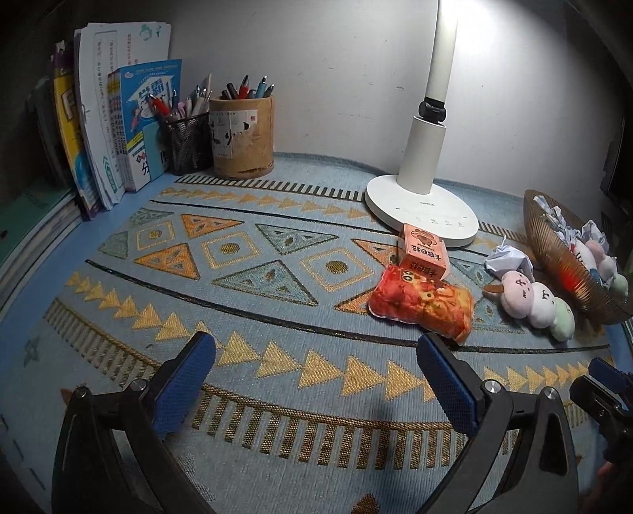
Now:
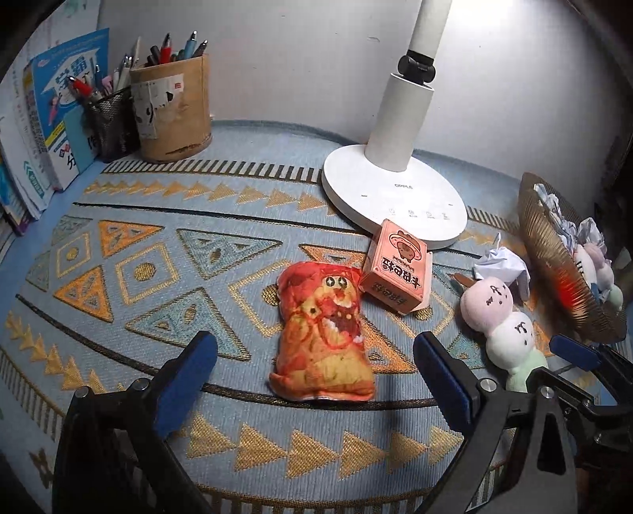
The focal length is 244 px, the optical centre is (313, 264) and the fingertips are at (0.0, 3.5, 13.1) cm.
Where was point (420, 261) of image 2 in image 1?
[436, 245]
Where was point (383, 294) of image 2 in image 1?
[418, 270]
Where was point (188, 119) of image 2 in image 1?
[258, 146]
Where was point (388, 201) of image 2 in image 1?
[415, 213]
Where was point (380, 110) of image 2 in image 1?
[407, 146]
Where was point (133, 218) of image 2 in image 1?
[214, 214]
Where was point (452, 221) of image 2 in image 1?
[465, 227]
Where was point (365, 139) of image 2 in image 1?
[396, 171]
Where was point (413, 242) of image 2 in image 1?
[428, 234]
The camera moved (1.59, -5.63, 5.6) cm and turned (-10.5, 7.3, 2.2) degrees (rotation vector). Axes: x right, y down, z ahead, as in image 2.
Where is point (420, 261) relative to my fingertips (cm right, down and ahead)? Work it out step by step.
Same point in image 1: (436, 245)
Lens distortion: small
Without the rotation = (436, 245) rotated by (10.5, -7.3, -2.2) degrees = (401, 197)
Parallax in y = 197 - 261 = -64 px
Pixels from centre = 197 - 264 = -67 px
Depth = (focal length * move down - pixels from centre * move ahead) / parallax = (244 * (-5.63) - (-67) * 5.6) / (-64) = (-1373.72 - (-375.2)) / (-64) = -998.52 / (-64) = 15.6 cm
Right of the camera ≈ 7.2 cm
Down from the camera ≈ -0.2 cm
From the fingertips = (right, down, depth) - fingertips = (7.2, -0.2, 15.6) - (0.0, 3.5, 13.1) = (7.2, -3.7, 2.5) cm
Is that point where the fingertips would close? no
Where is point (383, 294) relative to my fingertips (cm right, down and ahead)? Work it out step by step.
Same point in image 1: (418, 270)
Lens distortion: small
Without the rotation = (418, 270) rotated by (10.5, -7.3, -2.2) degrees = (383, 222)
Parallax in y = 222 - 294 = -72 px
Pixels from centre = 222 - 264 = -42 px
Depth = (focal length * move down - pixels from centre * move ahead) / parallax = (244 * (-5.63) - (-42) * 5.6) / (-72) = (-1373.72 - (-235.2)) / (-72) = -1138.52 / (-72) = 15.8 cm
Right of the camera ≈ 4.7 cm
Down from the camera ≈ 2.0 cm
From the fingertips = (right, down, depth) - fingertips = (4.7, 2.0, 15.8) - (0.0, 3.5, 13.1) = (4.7, -1.5, 2.7) cm
Is that point where the fingertips would close? no
